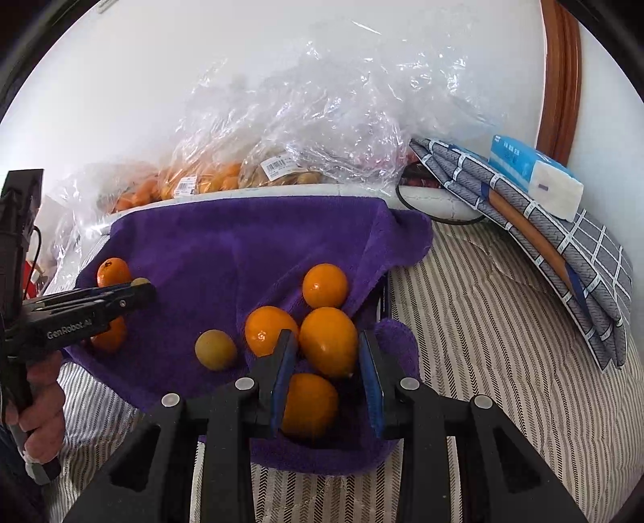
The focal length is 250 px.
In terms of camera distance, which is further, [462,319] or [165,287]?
[165,287]

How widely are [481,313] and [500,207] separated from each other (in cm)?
10.1

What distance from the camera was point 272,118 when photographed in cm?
29.4

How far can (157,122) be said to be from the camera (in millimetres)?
314

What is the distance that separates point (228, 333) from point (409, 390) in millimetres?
132

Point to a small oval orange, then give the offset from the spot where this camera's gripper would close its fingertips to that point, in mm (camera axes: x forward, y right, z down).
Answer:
[329, 341], offset (-10, 0, -3)

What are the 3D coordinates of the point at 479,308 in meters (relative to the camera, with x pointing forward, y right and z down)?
(0.167, 0.120, 0.028)

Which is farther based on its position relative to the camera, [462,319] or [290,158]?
[290,158]

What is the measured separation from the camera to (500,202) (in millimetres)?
178

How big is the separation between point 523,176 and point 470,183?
3.54 inches

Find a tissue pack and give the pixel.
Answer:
[535,177]

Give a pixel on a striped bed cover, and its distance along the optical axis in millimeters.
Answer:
[503,342], 143 millimeters

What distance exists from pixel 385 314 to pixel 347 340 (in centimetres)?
3.1

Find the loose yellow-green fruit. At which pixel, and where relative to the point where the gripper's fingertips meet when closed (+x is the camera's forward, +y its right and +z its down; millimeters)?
(215, 349), offset (6, -68, 9)

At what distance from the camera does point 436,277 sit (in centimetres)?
19.3

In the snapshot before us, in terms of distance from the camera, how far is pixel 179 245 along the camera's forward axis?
0.24 metres

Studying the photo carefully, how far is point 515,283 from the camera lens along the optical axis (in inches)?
7.09

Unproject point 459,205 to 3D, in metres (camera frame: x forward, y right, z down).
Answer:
(0.230, 0.142, -0.072)

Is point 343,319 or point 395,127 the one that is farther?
point 395,127

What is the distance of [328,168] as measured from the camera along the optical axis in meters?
0.26

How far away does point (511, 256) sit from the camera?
0.20 meters
